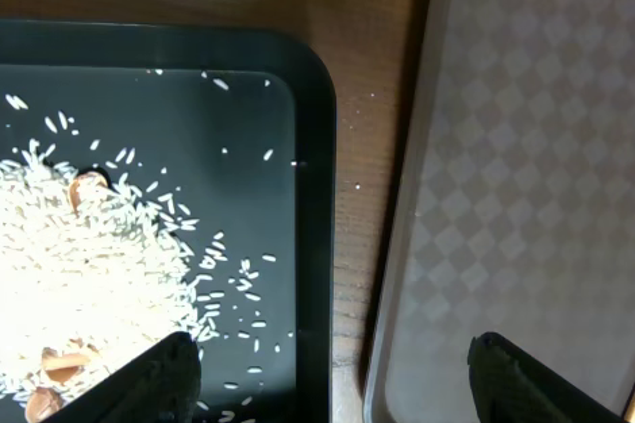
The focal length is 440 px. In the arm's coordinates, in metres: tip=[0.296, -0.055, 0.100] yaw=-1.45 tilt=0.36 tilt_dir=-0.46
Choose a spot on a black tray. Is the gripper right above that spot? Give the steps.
Black tray: at (303, 227)
Spot straight below the gripper: (282, 239)
Gap right in the image ≈ 0.009 m
Gap up in the image ≈ 0.006 m
Image right, in the arm's axes = (cos(yaw), sin(yaw)) = (cos(-1.45), sin(-1.45)) = (0.121, -0.993)
Image up, in the arm's axes = (-sin(yaw), cos(yaw)) = (0.993, 0.121)
Move = gap right × image right + gap up × image up = 0.009 × (0.121, -0.993) + 0.006 × (0.993, 0.121) = (0.007, -0.008) m
New position = tip + move = (0.296, -0.055) + (0.007, -0.008) = (0.303, -0.063) m
Length of the move = √(0.007² + (-0.008)²) = 0.011 m
Lined up (within 0.02 m)? 0.011 < 0.02, so yes
